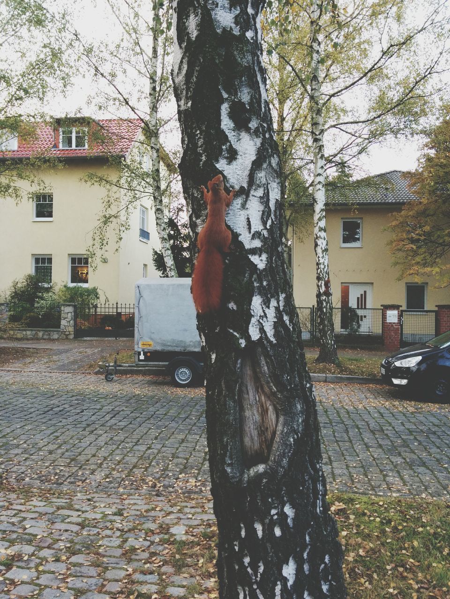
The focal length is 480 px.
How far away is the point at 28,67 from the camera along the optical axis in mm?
16078

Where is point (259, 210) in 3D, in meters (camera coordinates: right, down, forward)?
(0.16, -0.42, 2.27)

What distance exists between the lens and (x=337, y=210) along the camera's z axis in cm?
2558

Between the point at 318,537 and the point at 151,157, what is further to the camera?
the point at 151,157

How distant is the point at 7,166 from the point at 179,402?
1265 cm

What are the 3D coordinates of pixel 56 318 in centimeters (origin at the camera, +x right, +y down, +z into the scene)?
(-755, 85, 2148)

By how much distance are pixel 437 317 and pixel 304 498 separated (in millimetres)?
19651

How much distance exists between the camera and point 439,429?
727 centimetres

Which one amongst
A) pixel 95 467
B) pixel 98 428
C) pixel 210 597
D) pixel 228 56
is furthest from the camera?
pixel 98 428

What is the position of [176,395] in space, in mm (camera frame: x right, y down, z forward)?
(-999, 2004, 9969)

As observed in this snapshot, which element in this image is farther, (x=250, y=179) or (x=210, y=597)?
(x=210, y=597)

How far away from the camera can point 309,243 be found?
25.8 metres

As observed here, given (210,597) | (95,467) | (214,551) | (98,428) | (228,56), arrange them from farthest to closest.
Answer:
(98,428)
(95,467)
(214,551)
(210,597)
(228,56)

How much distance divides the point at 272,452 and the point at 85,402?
7462mm

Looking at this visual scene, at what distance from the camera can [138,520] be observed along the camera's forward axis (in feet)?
13.3

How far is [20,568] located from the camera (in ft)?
10.5

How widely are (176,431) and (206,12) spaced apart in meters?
5.79

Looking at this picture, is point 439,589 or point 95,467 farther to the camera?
point 95,467

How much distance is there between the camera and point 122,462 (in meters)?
5.62

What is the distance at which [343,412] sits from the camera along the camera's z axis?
8.37 metres

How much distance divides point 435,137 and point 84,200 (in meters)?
17.4

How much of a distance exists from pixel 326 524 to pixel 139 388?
8824 millimetres

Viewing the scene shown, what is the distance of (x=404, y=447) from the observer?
632 cm
